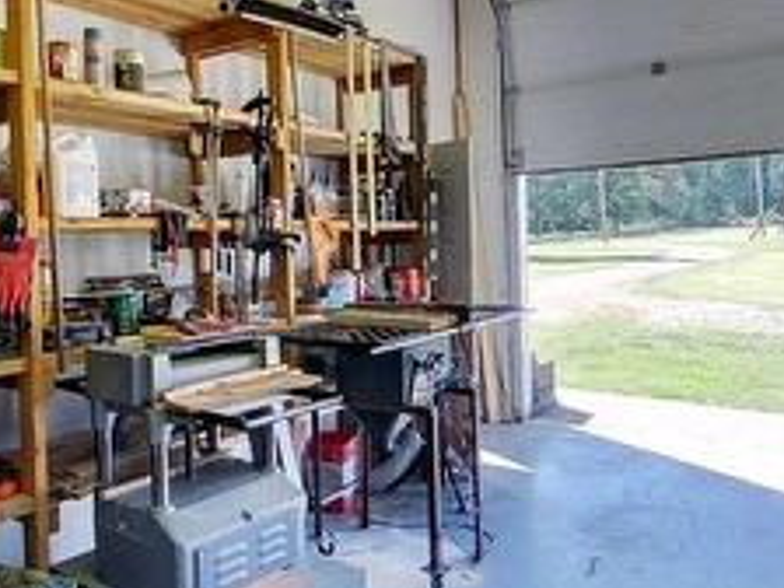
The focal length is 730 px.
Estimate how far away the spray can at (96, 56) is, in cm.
255.3
